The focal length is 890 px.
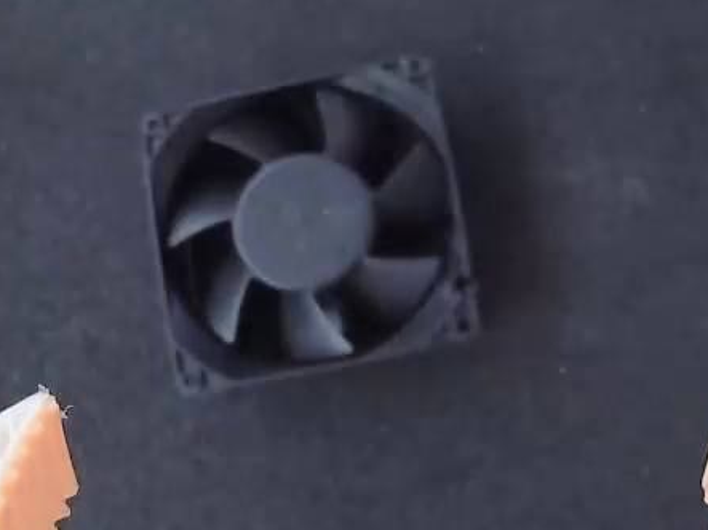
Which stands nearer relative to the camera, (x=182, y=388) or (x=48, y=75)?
(x=182, y=388)

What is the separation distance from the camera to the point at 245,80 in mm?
302

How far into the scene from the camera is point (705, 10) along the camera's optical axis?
0.952ft

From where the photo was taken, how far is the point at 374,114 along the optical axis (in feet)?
0.886

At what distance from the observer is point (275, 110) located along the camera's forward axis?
0.897ft

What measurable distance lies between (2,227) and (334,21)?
0.144 metres

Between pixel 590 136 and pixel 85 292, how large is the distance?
185mm

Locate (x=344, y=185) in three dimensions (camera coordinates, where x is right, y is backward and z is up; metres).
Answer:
(-0.003, -0.267, 0.024)

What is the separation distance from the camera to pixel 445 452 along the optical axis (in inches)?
11.33

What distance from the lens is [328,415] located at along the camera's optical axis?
0.957 ft

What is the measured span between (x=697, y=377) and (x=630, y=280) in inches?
1.65

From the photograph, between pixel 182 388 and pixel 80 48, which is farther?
pixel 80 48

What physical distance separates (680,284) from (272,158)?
0.467 ft

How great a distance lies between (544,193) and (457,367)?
2.56 inches

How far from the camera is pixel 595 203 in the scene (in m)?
0.289

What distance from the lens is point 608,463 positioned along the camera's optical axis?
0.282 metres

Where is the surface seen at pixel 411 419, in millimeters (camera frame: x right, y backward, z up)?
(19, -289, -51)

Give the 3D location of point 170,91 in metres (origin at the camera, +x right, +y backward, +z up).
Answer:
(-0.066, -0.304, 0.062)

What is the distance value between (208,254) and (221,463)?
0.074m

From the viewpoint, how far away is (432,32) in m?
0.299
